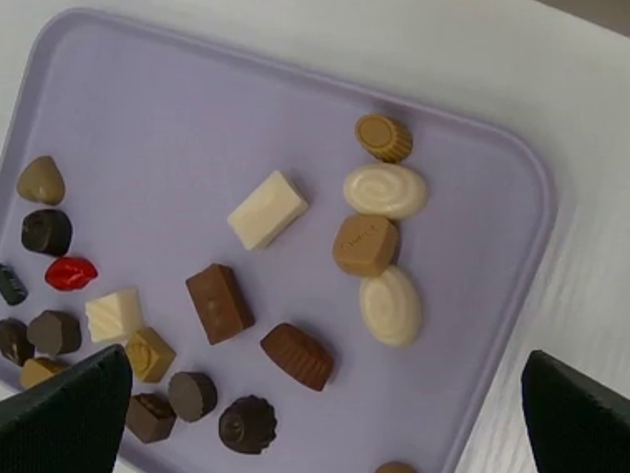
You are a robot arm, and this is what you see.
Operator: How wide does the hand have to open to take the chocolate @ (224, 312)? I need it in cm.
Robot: 2.4cm
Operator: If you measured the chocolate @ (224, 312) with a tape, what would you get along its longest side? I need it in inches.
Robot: 1.4in
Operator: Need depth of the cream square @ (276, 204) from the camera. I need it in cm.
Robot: 30.5cm
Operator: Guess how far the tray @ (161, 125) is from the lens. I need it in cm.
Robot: 35.0cm
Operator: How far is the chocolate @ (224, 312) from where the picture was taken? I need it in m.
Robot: 0.314m
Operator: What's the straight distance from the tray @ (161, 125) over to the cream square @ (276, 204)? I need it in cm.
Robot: 9.4cm
